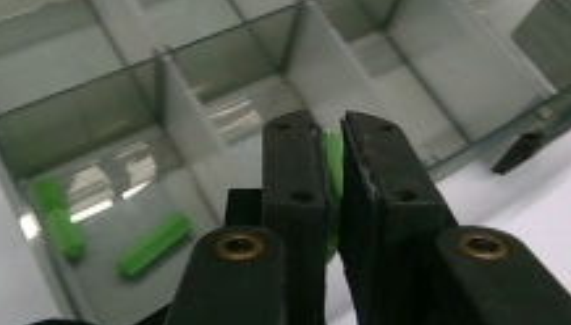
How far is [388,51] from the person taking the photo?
22.3 centimetres

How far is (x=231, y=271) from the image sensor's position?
0.069 metres

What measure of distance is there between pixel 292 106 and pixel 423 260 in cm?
12.9

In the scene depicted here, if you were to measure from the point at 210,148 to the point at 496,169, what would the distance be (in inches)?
4.19

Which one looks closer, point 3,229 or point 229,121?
point 3,229

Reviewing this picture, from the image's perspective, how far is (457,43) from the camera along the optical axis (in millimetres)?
195

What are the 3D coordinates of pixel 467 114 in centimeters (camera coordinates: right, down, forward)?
(6.6, -1.8, 20.6)

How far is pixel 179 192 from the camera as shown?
18.3 centimetres

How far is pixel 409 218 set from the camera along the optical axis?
0.079 m

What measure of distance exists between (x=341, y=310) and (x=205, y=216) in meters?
0.052

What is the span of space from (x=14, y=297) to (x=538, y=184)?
18.1cm

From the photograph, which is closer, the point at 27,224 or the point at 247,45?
the point at 27,224

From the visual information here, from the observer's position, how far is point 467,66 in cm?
19.5

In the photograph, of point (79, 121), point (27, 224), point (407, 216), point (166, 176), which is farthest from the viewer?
point (166, 176)

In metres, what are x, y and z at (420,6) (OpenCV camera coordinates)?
(0.048, -0.056, 0.203)

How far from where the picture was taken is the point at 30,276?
165mm

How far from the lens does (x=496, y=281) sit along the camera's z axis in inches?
2.65

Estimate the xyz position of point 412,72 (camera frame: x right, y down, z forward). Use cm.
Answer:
(4.9, -3.5, 22.0)

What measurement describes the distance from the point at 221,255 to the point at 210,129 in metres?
0.081

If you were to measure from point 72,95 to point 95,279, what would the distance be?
0.179 ft

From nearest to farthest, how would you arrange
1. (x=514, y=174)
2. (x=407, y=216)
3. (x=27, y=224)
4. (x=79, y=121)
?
(x=407, y=216), (x=27, y=224), (x=79, y=121), (x=514, y=174)

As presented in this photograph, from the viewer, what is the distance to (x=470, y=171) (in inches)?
8.16

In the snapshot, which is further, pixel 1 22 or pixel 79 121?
pixel 1 22
